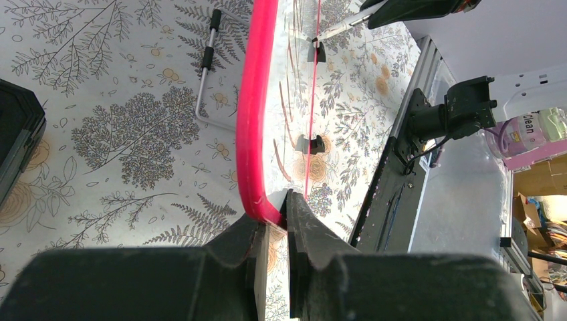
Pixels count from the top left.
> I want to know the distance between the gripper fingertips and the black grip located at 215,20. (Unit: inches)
Estimated at 11.2 inches.
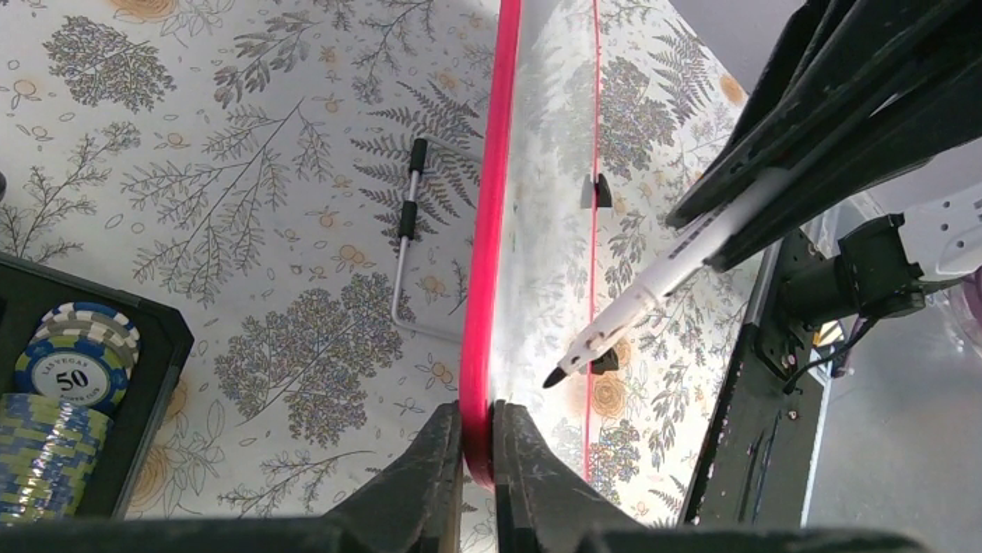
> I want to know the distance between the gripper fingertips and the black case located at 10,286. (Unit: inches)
Estimated at 8.8 inches.
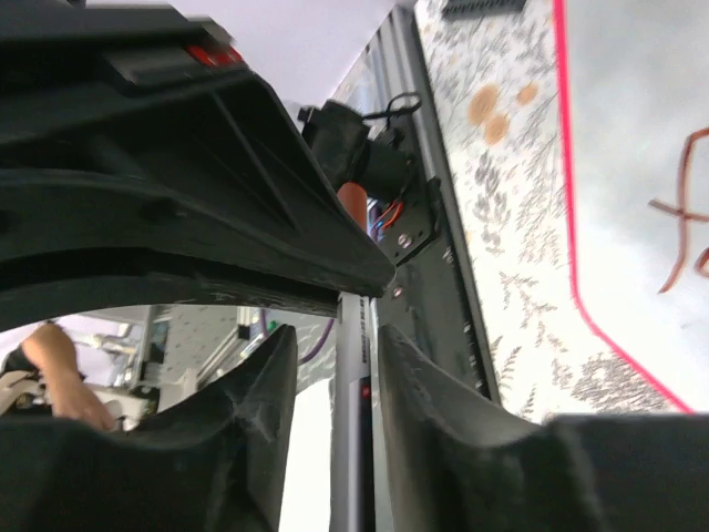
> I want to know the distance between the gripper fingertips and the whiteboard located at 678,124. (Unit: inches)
Estimated at 5.4 inches.
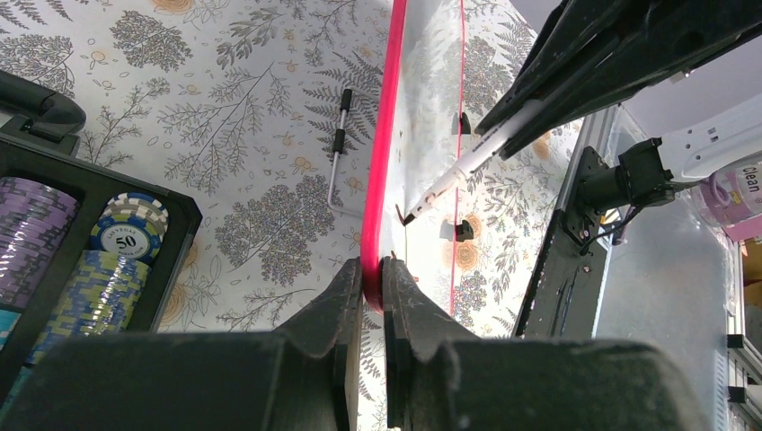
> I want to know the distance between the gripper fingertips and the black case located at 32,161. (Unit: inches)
Estimated at 9.4 inches.
